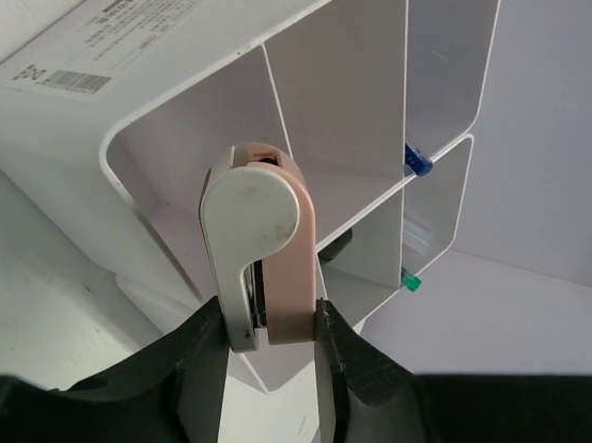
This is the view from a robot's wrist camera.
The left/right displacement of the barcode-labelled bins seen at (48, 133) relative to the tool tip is 57 millimetres left.
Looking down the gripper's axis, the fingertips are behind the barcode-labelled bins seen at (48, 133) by 13 millimetres.
